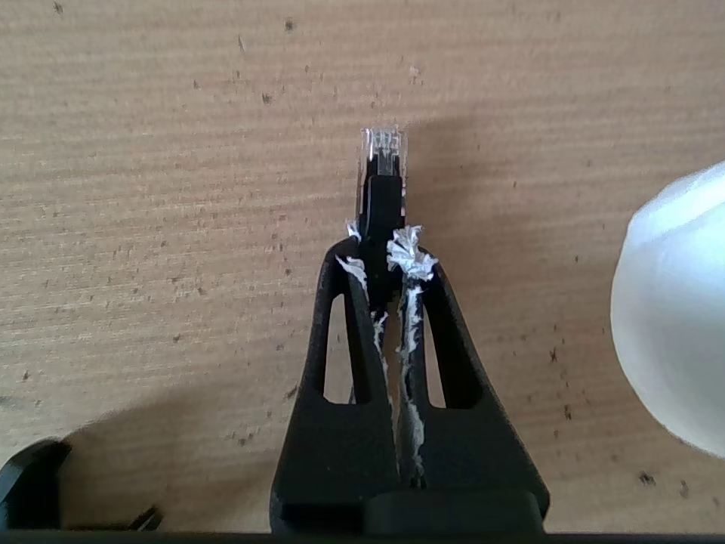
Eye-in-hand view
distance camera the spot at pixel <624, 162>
168 mm
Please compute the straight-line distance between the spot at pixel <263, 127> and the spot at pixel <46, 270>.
80 mm
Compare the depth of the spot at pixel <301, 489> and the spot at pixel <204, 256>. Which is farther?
The spot at pixel <204, 256>
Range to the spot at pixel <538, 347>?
157 mm
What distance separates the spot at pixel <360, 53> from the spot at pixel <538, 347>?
110 mm
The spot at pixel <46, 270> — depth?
145 mm
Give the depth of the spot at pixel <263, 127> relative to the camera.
154 mm
